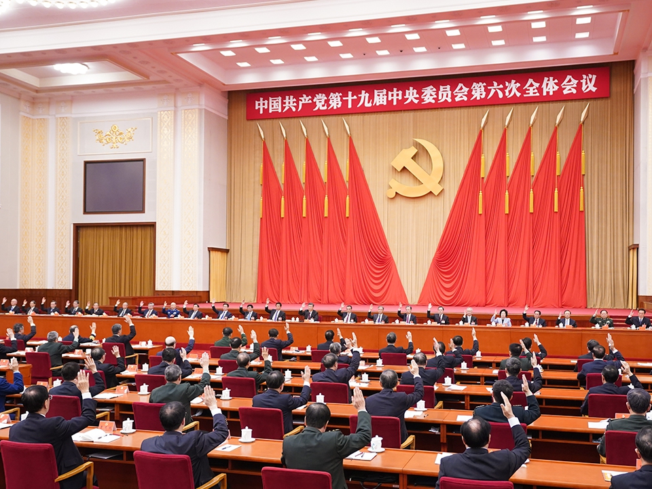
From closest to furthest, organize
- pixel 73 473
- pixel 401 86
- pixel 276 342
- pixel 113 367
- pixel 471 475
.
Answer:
pixel 471 475
pixel 73 473
pixel 113 367
pixel 276 342
pixel 401 86

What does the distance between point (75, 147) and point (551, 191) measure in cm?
1254

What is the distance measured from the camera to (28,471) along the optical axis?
3.94 m

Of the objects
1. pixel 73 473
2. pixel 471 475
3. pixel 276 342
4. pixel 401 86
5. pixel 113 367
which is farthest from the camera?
pixel 401 86

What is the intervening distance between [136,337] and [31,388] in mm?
8782

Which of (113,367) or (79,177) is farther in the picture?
(79,177)

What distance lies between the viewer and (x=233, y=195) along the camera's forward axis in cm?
1874

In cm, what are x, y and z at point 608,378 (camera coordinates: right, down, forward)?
(239, 113, 576)

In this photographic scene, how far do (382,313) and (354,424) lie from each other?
811 centimetres

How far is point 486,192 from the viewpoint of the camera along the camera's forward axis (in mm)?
16943

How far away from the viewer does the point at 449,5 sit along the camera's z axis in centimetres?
1247

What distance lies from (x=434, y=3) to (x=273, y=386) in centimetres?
937

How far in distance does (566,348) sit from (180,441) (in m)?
8.40

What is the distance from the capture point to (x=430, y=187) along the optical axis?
17306mm

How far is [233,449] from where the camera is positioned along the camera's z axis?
4.45 m

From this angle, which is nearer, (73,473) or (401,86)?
(73,473)

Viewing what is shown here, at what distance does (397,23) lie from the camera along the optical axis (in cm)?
1308

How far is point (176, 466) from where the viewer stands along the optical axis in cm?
373

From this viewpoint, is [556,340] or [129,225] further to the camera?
[129,225]

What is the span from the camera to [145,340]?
42.3ft

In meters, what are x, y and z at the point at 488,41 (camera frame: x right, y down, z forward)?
(3.73, -4.65, 15.58)

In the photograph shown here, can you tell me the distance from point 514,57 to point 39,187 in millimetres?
12902

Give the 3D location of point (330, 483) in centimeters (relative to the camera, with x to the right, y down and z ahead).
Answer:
(2, 121, 344)
